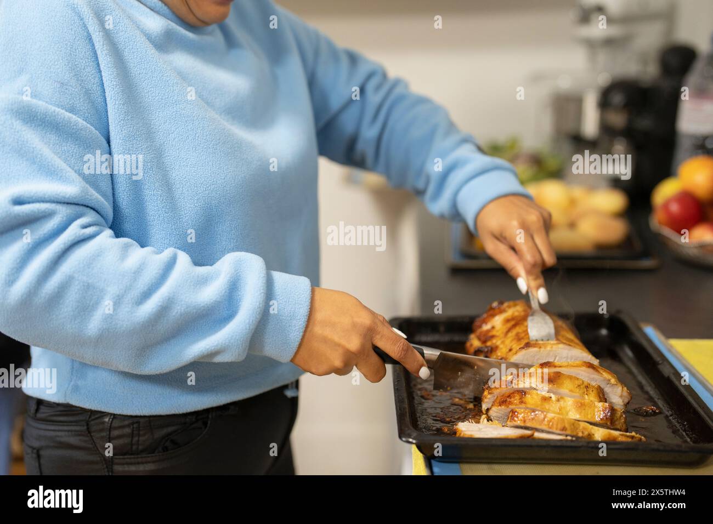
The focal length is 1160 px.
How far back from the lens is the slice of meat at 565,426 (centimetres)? Estimated at 125.9 centimetres.
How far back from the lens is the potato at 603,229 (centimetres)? Estimated at 199.5 centimetres.
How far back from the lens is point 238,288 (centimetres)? Estimated at 121.7 centimetres.
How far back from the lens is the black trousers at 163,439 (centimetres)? Estimated at 136.4 centimetres.
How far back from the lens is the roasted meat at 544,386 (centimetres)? Estimated at 132.9 centimetres.
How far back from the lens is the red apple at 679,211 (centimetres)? Estimated at 195.3 centimetres.
